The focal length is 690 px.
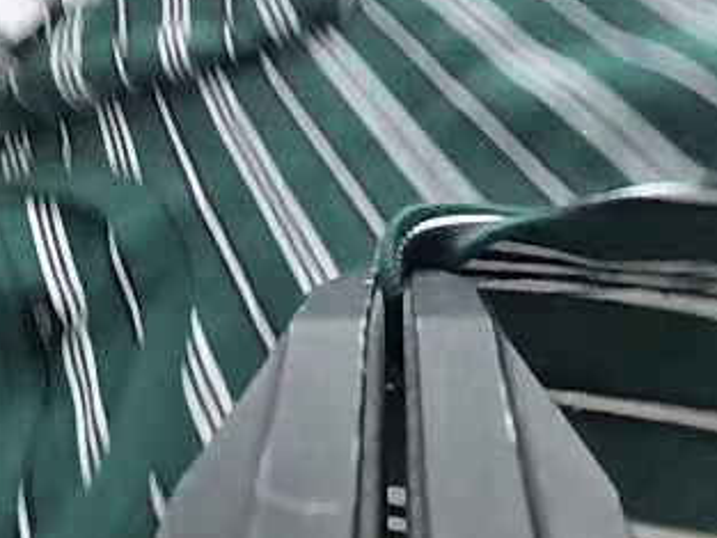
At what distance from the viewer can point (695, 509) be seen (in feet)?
0.391

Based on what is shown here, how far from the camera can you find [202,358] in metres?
0.192

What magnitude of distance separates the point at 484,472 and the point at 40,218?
0.733 feet

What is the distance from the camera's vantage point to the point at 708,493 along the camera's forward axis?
119 millimetres

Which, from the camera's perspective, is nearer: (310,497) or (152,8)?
(310,497)

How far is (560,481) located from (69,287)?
0.197 m

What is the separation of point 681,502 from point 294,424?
0.086 meters

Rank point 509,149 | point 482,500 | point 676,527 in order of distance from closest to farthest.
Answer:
1. point 482,500
2. point 676,527
3. point 509,149

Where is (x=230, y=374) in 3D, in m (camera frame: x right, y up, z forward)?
(-0.034, -0.028, 0.185)

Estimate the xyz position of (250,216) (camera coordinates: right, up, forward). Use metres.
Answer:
(-0.033, 0.016, 0.213)

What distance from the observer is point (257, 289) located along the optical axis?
0.198 m

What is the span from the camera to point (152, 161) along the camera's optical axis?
9.64 inches

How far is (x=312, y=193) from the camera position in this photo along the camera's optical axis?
20.7 cm

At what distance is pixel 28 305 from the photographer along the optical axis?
22.6 cm

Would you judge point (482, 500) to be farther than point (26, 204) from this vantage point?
No

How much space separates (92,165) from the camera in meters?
0.255

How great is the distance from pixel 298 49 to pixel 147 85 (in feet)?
0.205

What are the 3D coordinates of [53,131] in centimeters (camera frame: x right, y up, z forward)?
(-11.9, 5.4, 27.5)

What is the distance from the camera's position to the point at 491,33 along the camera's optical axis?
0.672ft

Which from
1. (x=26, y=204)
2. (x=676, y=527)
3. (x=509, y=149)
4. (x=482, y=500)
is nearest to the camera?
(x=482, y=500)

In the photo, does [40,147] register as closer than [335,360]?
No

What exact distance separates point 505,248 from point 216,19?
192 mm
